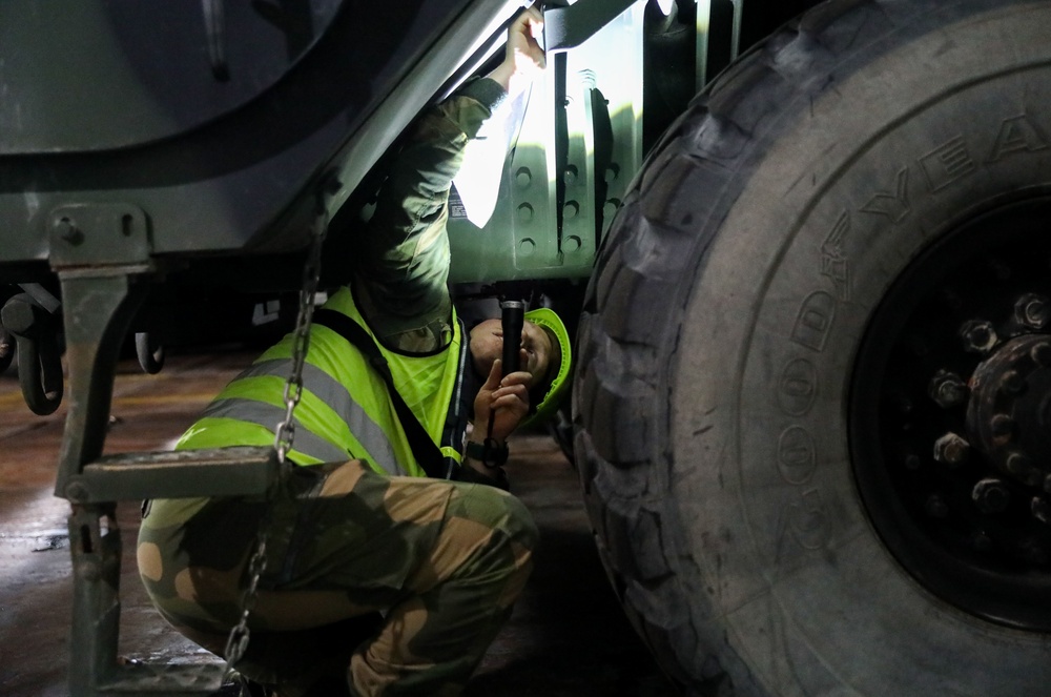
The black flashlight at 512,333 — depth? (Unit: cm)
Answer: 251.1 cm
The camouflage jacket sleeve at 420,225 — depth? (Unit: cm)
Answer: 240.6 cm
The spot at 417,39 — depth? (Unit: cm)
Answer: 189.2 cm
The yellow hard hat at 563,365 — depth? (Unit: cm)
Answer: 275.4 cm
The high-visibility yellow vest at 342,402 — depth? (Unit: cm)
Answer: 240.8 cm
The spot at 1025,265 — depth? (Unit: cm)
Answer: 201.9 cm
